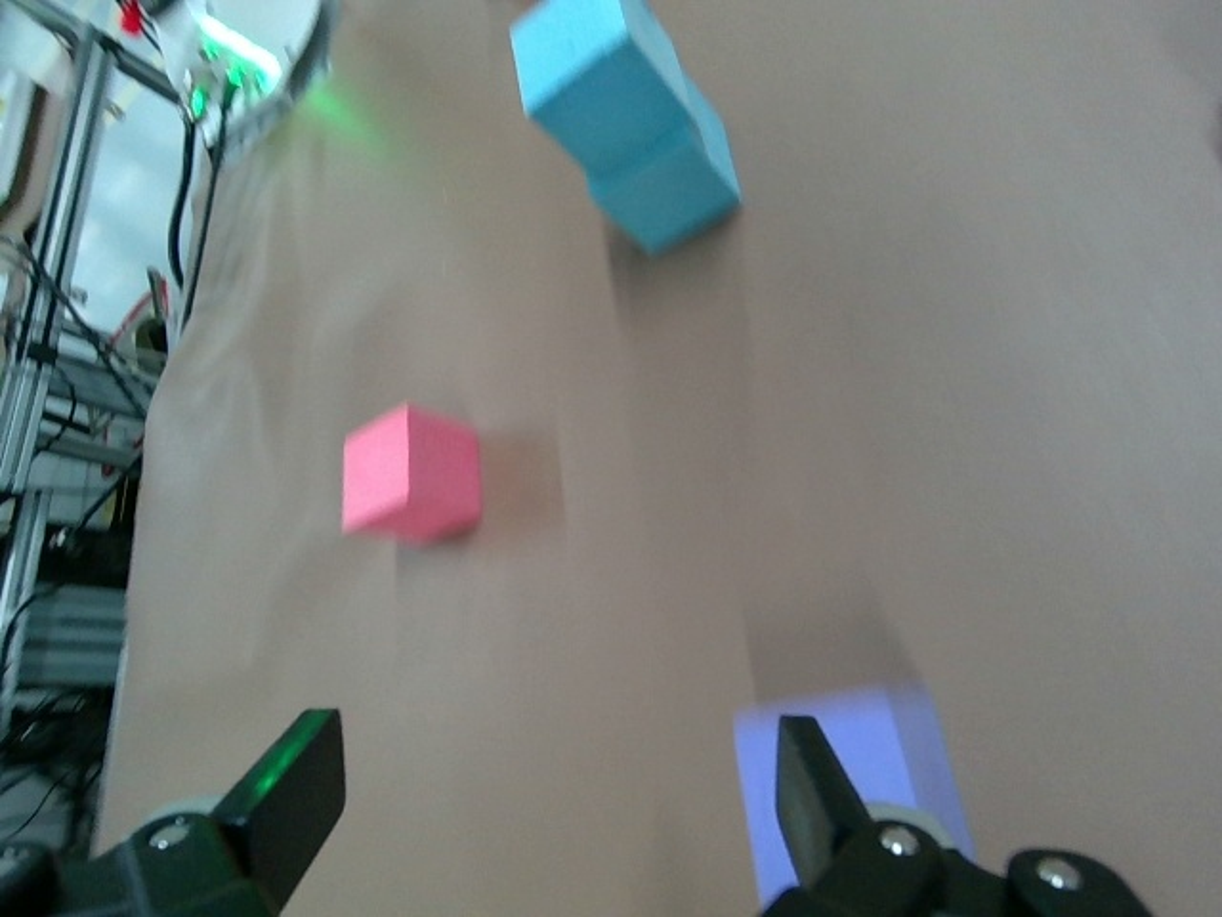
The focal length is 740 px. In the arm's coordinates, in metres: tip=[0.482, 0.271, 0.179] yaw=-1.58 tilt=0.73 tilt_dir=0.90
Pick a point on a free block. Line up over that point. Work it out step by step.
Free block: at (413, 491)
Spot straight below the gripper: (842, 709)
Gap right in the picture ≈ -0.211 m
Gap up in the picture ≈ 0.118 m
Picture right, in the arm's axes = (cos(yaw), sin(yaw)) = (cos(-1.58), sin(-1.58)) = (-0.009, -1.000)
Picture up, in the arm's axes = (-sin(yaw), cos(yaw)) = (1.000, -0.009)
Move = gap right × picture right + gap up × picture up = -0.211 × (-0.009, -1.000) + 0.118 × (1.000, -0.009) = (0.120, 0.210) m
Target = tip + move = (0.482, 0.271) + (0.120, 0.210) = (0.602, 0.481) m
Distance to move = √(0.120² + 0.210²) = 0.242 m
Already lined up (within 0.02 m)? 0.242 ≥ 0.02, so no
